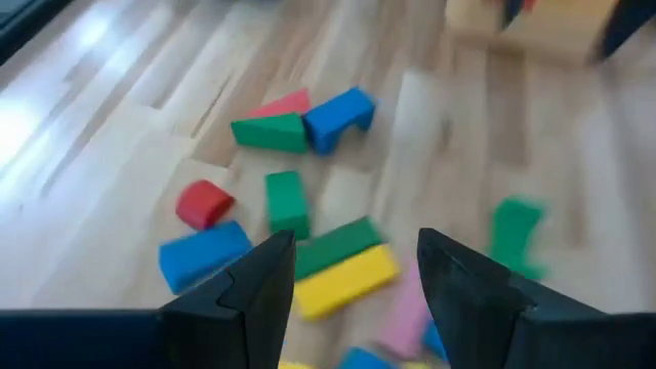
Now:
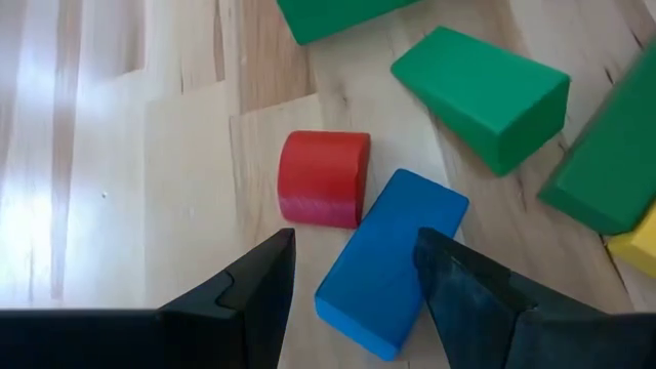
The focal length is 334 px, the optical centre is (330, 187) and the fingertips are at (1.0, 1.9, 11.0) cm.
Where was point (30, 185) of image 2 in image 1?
[59, 138]
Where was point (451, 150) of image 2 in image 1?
[263, 223]
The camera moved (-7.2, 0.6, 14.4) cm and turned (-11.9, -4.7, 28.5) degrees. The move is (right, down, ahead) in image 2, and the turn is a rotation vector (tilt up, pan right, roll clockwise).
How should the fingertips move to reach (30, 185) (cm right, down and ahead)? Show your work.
In image 1: (59, 138)
Lens distortion: small
Corrected for the turn = (59, 138) rotated by (11.9, 4.7, -28.5) degrees = (91, 198)
Shift in x = 91 - 30 = 61 px
Pixels from centre = 91 - 330 = -239 px
Depth = (focal length * move right - pixels from centre * move ahead) / shift = (334 * (-7.2) - (-239) * 14.4) / 61 = (-2404.8 - (-3441.6)) / 61 = 1036.8 / 61 = 17.0 cm
Right of the camera ~ -15.5 cm
Down from the camera ~ -0.1 cm
From the fingertips = (right, down, depth) - fingertips = (-15.5, -0.1, 17.0) - (1.0, 1.9, 11.0) = (-16.5, -2.0, 6.0) cm
Would the fingertips close on that exact spot? no
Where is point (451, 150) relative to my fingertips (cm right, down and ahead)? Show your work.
In image 1: (263, 223)
Lens distortion: small
Corrected for the turn = (263, 223) rotated by (11.9, 4.7, -28.5) degrees = (299, 177)
Shift in x = 299 - 451 = -152 px
Pixels from centre = 299 - 330 = -31 px
Depth = (focal length * move right - pixels from centre * move ahead) / shift = (334 * (-7.2) - (-31) * 14.4) / (-152) = (-2404.8 - (-446.4)) / (-152) = -1958.4 / (-152) = 12.9 cm
Right of the camera = (x - centre x) * depth / focal length = (451 - 330) * 12.9 / 334 = 4.7 cm
Down from the camera = (y - centre y) * depth / focal length = (150 - 187) * 12.9 / 334 = -1.4 cm
From the fingertips = (right, down, depth) - fingertips = (4.7, -1.4, 12.9) - (1.0, 1.9, 11.0) = (3.7, -3.3, 1.9) cm
Would the fingertips close on that exact spot? no
